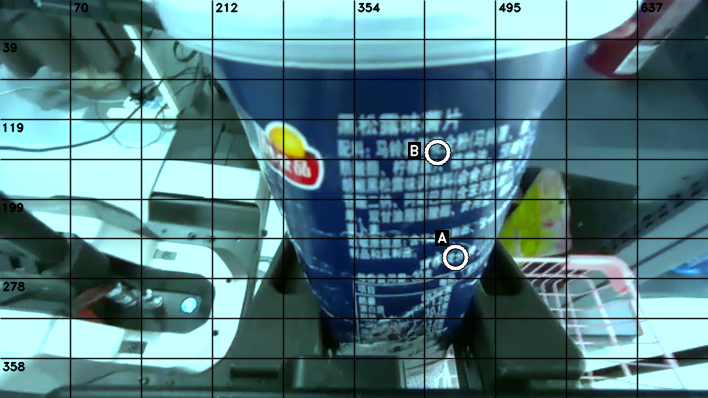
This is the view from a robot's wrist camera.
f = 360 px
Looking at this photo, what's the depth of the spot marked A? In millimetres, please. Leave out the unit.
64
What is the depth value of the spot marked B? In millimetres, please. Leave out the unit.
47
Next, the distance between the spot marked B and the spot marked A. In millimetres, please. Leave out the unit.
25
